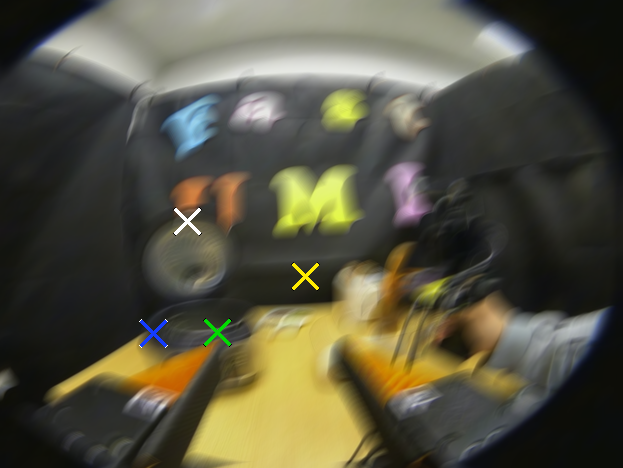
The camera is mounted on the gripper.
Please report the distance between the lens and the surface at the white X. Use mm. About 441 mm.
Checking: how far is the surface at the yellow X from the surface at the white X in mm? About 601 mm.
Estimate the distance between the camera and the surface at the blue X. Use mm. About 306 mm.
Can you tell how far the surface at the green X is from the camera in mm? About 331 mm.
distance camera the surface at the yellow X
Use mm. About 938 mm.
